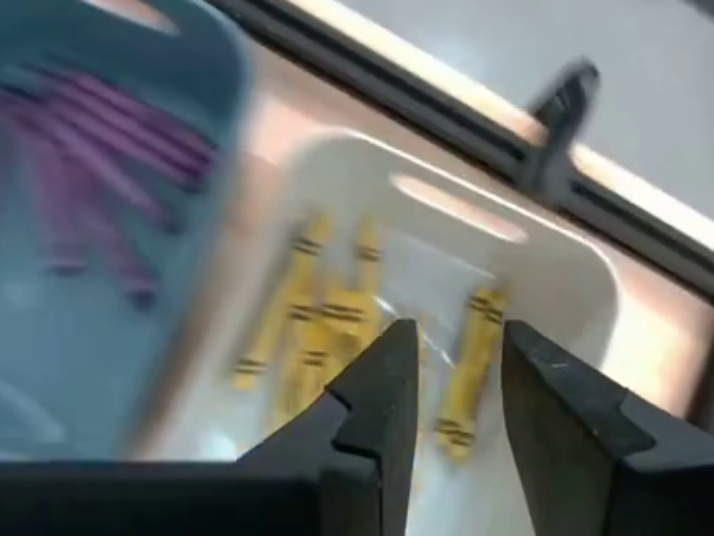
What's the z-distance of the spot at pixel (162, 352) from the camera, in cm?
24.6 cm from the camera.
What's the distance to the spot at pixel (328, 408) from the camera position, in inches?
The camera is 2.8 in from the spot at pixel (328, 408).
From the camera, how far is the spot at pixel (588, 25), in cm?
Approximately 119.1 cm.
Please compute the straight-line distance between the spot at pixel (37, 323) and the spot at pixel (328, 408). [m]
I get 0.230 m.
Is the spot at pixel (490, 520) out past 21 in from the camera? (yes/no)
No
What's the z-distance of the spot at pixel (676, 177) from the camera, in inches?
It's about 46.9 in away.
